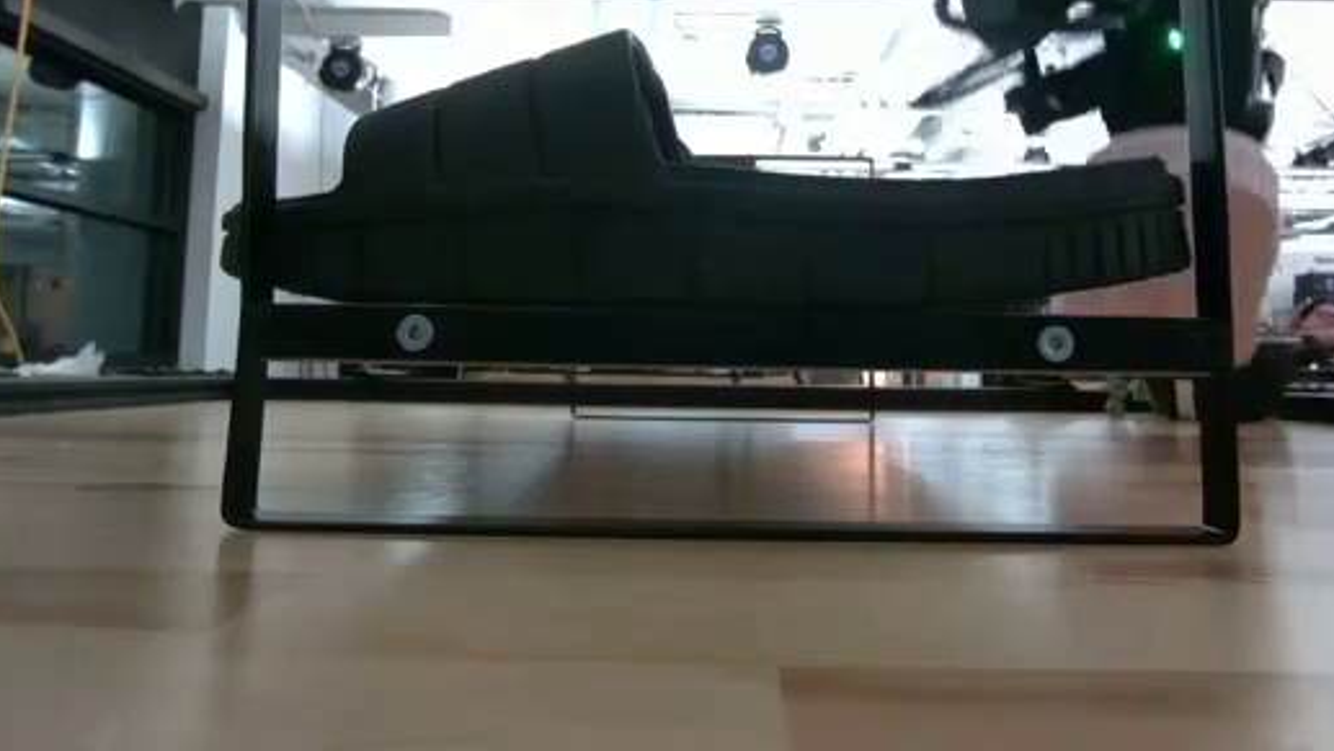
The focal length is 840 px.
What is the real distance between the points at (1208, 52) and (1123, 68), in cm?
3.5
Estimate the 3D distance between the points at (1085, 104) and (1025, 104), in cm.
3.0
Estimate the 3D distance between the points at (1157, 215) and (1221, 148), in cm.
4.0
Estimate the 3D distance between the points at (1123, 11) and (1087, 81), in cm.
3.4
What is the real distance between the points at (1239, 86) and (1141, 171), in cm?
7.8
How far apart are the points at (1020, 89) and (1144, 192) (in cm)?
9.0
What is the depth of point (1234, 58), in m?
0.377
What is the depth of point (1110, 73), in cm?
40.2
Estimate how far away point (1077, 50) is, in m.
0.429
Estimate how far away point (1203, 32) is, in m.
0.372
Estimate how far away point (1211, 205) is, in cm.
34.5
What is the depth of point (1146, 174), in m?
0.354
